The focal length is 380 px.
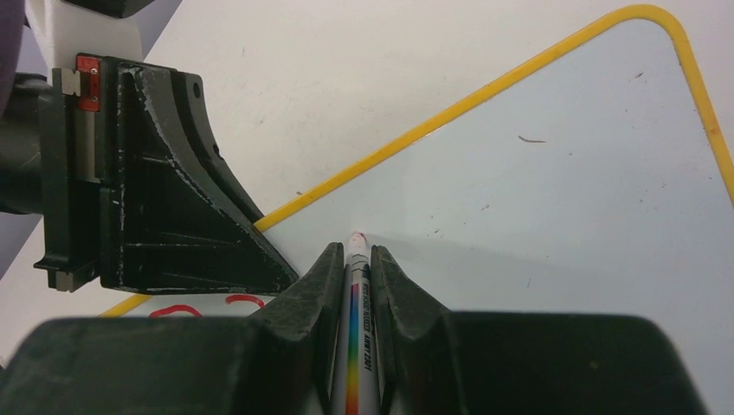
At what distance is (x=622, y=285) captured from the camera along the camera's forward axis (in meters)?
0.185

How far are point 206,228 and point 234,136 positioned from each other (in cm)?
33.3

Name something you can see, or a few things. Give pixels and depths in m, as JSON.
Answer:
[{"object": "marker", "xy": [355, 338], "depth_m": 0.095}]

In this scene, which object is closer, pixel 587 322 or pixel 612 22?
pixel 587 322

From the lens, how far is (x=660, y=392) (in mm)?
29

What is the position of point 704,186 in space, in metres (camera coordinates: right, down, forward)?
(0.160, -0.010, 0.175)

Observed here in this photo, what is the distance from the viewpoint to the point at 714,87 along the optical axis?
12.73 inches

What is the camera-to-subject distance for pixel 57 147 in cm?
13.8

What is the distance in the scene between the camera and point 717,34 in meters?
0.338

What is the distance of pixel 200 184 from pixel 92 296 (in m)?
0.411

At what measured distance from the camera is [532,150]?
0.173 m

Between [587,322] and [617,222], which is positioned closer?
[587,322]

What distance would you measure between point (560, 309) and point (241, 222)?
162 millimetres

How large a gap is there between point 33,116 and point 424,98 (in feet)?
1.090

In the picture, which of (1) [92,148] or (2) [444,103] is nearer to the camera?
(1) [92,148]

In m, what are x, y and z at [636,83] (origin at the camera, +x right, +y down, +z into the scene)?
(0.121, -0.055, 0.165)

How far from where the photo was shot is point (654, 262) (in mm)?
183

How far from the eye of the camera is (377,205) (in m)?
0.178
